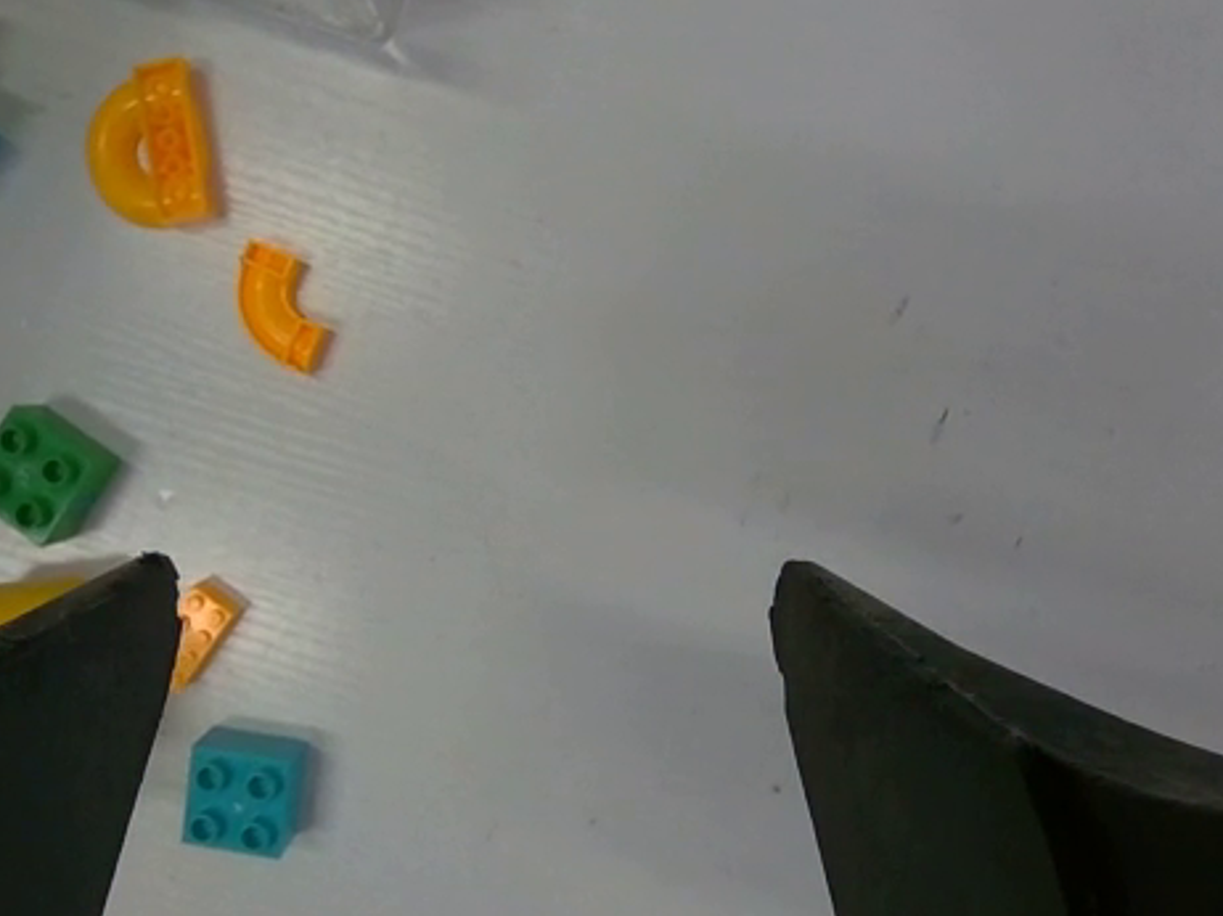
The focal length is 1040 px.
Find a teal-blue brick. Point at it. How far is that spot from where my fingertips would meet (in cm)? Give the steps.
Where the fingertips would meet: at (470, 584), depth: about 14.9 cm
Teal-blue brick: at (250, 779), depth: about 31.4 cm
Ahead = object depth - fingertip depth = 31.4 - 14.9 = 16.5 cm
Right of the fingertips: about -7.3 cm
Down from the fingertips: about 8.0 cm
Straight-line distance = sqrt(ahead^2 + right^2 + down^2) = sqrt(16.5^2 + (-7.3)^2 + 8.0^2) = 19.7 cm
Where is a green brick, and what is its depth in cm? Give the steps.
Location: (43, 475)
Opposite edges: (9, 522), (74, 425)
Size in pixels = sqrt((74 - 9)^2 + (522 - 425)^2) = 117 px
Actual size: about 3.5 cm
Depth = focal length * actual size / size in pixels = 1040 * 3.5 / 117 = 31.1 cm
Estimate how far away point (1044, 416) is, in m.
0.31
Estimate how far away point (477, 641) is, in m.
0.33
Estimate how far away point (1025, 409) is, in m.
0.31
